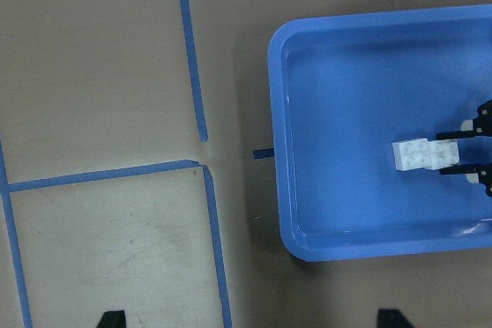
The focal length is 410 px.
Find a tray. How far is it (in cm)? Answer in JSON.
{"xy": [361, 82], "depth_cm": 47.1}
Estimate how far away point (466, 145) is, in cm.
47.5
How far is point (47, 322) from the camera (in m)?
0.495
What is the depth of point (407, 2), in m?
0.466
